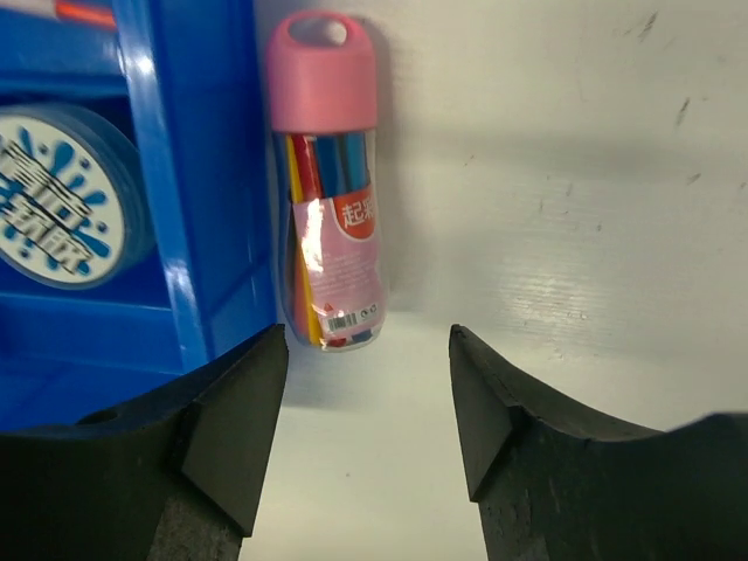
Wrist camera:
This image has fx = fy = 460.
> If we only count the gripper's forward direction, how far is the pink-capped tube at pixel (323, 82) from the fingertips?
0.076 meters
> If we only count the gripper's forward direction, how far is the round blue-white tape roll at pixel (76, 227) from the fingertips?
0.031 meters
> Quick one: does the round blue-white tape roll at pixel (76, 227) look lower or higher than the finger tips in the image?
higher
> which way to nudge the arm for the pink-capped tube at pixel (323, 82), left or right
left
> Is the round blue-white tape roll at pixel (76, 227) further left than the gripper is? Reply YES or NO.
YES
